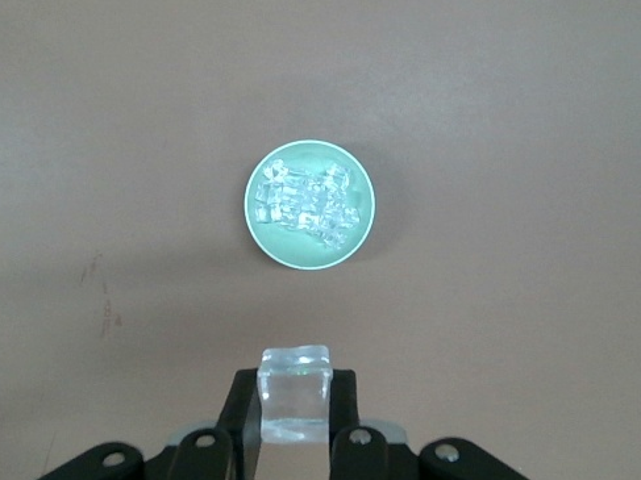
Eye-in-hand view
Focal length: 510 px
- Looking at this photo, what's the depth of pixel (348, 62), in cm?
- Its depth is about 55.4 centimetres.
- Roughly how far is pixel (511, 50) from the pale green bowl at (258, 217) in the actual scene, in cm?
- About 33.5 centimetres.
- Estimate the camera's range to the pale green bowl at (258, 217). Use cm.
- The camera is 54.8 centimetres from the pale green bowl at (258, 217).
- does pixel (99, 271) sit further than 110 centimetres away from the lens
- no
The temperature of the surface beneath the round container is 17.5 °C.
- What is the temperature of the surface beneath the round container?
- The temperature of the surface is 17.5 °C.
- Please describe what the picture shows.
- The picture shows a round, pale green container holding many small, clear pieces on a plain greyish-brown surface, with a black gripper at the bottom edge and a clear block between its fingers.
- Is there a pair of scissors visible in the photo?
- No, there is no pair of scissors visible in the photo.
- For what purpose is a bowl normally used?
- A bowl is normally used to hold food or other small items.
